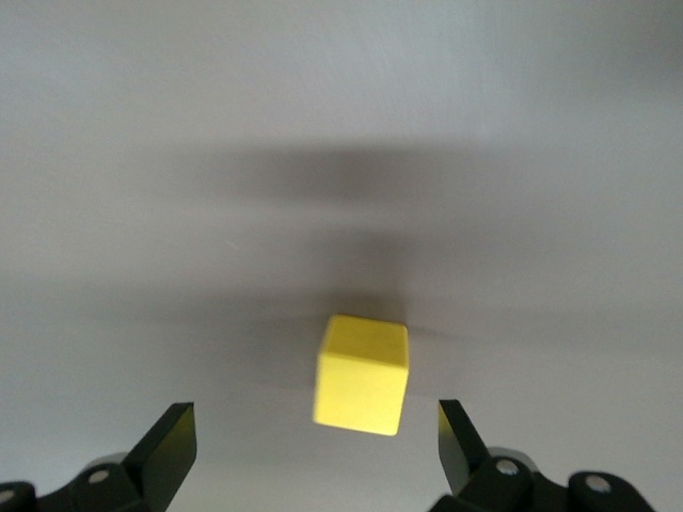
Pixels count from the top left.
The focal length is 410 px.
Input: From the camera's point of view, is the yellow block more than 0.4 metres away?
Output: nope
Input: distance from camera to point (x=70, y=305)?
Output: ~0.296 metres
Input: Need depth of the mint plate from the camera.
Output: I'd need a view that shows the mint plate, and this one doesn't.
